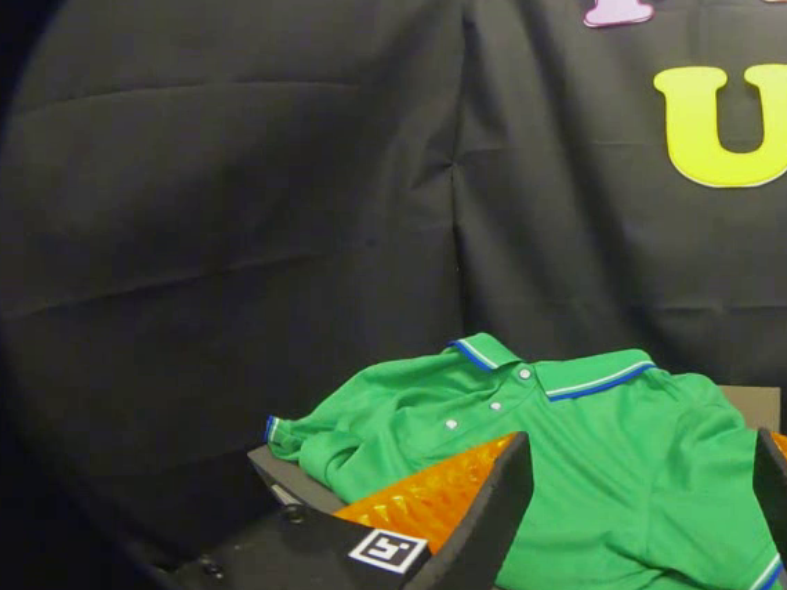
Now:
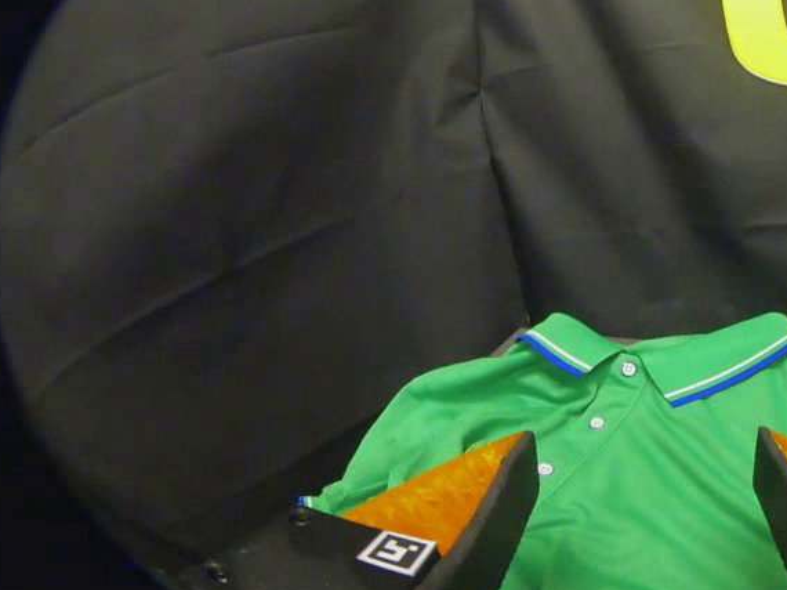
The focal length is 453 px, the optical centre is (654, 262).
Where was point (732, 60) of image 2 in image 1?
[667, 161]
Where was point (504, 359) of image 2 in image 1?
[438, 357]
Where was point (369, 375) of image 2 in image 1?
[318, 391]
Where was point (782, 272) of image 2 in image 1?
[690, 350]
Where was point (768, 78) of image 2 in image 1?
[695, 179]
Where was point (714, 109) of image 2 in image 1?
[646, 202]
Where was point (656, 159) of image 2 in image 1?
[592, 241]
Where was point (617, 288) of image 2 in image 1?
[545, 350]
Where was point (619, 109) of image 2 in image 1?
[566, 195]
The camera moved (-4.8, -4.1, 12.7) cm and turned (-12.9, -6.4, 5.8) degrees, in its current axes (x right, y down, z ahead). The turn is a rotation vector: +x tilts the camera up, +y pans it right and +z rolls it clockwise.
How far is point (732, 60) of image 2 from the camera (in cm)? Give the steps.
In image 1: (667, 161)
Lens distortion: too large to triangulate
Estimated depth ≈ 74.5 cm
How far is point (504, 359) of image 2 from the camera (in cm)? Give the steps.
In image 1: (438, 357)
Lens distortion: too large to triangulate
Estimated depth ≈ 27.2 cm
